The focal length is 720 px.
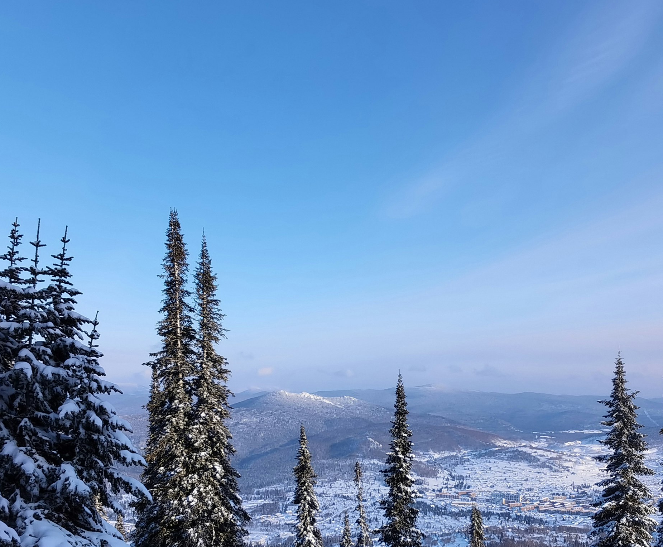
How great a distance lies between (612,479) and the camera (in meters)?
25.4

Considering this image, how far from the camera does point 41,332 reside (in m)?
14.4

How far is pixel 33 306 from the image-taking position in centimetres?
1453

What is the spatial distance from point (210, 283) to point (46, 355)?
52.7 feet

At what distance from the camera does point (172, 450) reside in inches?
1074

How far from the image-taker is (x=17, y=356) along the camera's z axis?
44.4 ft

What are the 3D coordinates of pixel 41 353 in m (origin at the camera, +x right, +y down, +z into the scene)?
(-5.32, 1.57, 14.07)

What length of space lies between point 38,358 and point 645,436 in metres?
21.7

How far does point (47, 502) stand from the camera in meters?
13.4

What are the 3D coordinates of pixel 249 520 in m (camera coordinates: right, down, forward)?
(-2.70, 8.70, 25.18)

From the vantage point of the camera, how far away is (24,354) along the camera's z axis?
1340 centimetres

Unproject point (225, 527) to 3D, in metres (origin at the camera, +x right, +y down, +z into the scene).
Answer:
(-3.81, 9.60, 27.10)

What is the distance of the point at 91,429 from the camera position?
564 inches

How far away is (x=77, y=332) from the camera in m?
15.5
